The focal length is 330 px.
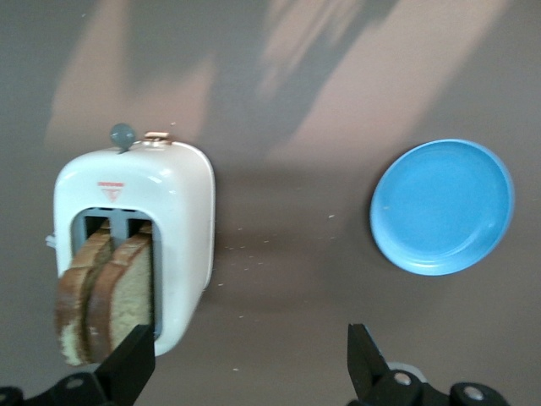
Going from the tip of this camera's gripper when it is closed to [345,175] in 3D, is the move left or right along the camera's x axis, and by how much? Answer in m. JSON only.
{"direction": "right", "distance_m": 0.113}

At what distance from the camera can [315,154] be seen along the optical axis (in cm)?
46.2

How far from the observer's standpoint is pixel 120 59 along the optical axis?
1.407 feet

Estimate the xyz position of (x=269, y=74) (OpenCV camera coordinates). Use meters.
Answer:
(-0.005, -0.176, 0.435)

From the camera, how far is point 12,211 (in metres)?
0.479

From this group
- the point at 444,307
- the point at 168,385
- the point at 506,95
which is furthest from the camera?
the point at 168,385

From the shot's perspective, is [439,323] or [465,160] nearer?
[465,160]

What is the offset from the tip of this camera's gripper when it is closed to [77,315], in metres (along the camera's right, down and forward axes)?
(-0.147, 0.025, 0.096)

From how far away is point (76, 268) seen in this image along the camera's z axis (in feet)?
0.899

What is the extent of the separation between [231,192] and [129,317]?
0.743ft

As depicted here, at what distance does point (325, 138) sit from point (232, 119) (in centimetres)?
13.2

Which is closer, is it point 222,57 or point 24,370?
point 222,57

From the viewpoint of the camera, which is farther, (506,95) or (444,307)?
(444,307)

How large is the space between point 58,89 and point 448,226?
582mm

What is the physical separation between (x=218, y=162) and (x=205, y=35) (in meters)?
0.166

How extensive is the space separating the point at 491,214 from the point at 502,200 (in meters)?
0.025

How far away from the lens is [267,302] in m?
0.519

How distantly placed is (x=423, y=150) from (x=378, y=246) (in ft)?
0.506

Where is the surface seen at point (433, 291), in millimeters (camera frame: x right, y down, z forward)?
(254, 135, 517)

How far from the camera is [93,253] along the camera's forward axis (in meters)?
0.293

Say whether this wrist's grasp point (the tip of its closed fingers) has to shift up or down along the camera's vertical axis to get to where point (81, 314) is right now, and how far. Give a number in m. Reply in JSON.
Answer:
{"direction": "down", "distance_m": 0.025}

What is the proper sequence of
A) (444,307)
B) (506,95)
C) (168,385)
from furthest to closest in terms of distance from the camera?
1. (168,385)
2. (444,307)
3. (506,95)

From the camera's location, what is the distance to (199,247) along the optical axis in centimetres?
38.7

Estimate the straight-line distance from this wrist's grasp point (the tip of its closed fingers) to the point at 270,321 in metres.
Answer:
0.385

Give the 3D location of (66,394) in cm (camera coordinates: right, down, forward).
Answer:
(-6.2, 5.6, 9.8)

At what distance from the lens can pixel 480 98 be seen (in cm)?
44.5

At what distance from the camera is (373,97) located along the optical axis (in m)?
0.443
